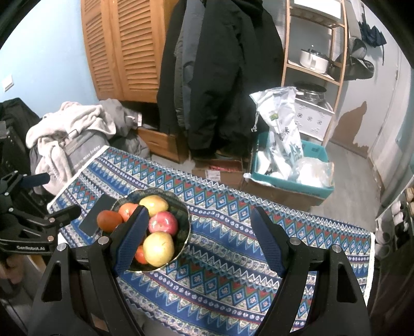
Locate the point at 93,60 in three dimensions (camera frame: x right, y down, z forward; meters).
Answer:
(-0.758, -0.755, 0.745)

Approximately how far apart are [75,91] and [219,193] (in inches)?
47.86

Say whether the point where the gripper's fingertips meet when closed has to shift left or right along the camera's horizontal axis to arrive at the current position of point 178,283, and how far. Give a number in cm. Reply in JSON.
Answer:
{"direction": "left", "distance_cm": 4.6}

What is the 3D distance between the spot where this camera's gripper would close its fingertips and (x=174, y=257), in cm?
23.1

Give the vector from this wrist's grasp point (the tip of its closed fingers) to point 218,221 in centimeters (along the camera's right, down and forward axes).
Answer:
(4.4, 9.8, 25.0)

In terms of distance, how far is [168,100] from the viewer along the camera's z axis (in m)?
0.646

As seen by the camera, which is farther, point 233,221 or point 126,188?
point 126,188

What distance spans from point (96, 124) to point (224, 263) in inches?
27.03

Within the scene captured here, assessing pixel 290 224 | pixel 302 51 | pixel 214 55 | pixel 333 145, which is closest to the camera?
pixel 290 224

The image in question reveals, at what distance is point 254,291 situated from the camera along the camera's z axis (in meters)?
0.268

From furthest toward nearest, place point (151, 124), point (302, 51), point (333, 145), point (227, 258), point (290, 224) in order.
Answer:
point (333, 145) → point (151, 124) → point (302, 51) → point (290, 224) → point (227, 258)

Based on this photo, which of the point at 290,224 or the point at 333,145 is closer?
the point at 290,224

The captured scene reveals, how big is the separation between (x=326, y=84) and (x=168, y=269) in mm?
1129

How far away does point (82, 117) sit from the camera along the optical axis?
533 millimetres

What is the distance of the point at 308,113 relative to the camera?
1.884ft

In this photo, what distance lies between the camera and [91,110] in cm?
56.6

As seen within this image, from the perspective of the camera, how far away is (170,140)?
3.057 ft

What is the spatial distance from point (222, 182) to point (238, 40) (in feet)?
2.118

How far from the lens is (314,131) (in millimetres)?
609

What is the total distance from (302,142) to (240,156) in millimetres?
365

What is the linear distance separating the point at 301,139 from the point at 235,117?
329mm

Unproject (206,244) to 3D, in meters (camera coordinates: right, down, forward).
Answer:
(0.015, 0.179, 0.340)

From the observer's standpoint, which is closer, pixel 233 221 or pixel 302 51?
pixel 233 221

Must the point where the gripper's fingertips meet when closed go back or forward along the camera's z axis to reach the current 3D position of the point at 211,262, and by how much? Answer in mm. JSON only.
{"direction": "forward", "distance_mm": 184}

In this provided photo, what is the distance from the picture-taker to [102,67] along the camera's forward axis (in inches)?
29.86

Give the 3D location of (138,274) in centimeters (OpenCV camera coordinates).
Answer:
(-14.9, 25.7, 29.7)

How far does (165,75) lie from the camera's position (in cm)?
58.7
